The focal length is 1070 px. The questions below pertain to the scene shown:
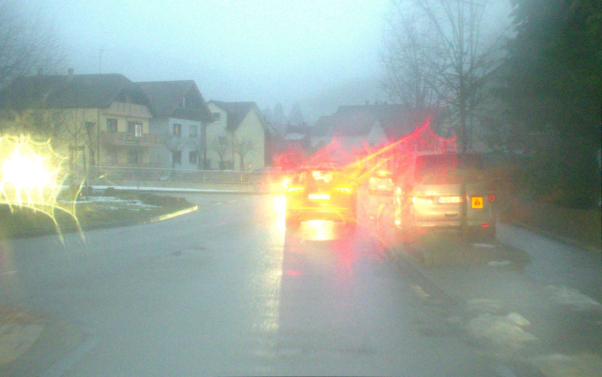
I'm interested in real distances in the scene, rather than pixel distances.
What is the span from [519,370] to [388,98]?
20.9m

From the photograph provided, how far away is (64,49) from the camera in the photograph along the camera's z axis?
31.9m

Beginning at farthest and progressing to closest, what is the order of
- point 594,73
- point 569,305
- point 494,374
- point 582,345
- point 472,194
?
1. point 472,194
2. point 594,73
3. point 569,305
4. point 582,345
5. point 494,374

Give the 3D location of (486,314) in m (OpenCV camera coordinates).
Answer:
(1.94, 1.34, 11.12)

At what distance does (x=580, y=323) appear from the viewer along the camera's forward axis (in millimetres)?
10474

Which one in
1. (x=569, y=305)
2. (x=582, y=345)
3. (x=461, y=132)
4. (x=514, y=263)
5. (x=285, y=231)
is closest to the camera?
(x=582, y=345)

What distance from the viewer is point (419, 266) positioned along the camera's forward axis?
56.5 feet

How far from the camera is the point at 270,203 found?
2661 cm

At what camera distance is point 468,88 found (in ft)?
59.0

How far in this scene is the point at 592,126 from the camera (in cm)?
1609

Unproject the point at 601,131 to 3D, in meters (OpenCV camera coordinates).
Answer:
(5.18, -0.90, 18.41)

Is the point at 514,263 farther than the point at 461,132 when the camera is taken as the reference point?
No

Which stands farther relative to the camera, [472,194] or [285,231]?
[285,231]

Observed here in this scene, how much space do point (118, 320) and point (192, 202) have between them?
27.7 m

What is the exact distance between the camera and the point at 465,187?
2106 centimetres

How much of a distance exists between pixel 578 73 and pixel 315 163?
452 inches

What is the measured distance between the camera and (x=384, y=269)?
16.8 meters

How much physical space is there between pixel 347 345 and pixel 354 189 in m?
17.4

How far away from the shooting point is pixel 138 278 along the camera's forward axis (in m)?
14.5

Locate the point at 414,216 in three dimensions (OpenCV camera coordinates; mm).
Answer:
(2288, 625, 21215)

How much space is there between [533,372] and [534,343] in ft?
3.65

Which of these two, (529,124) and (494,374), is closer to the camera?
(494,374)

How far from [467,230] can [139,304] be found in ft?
35.3
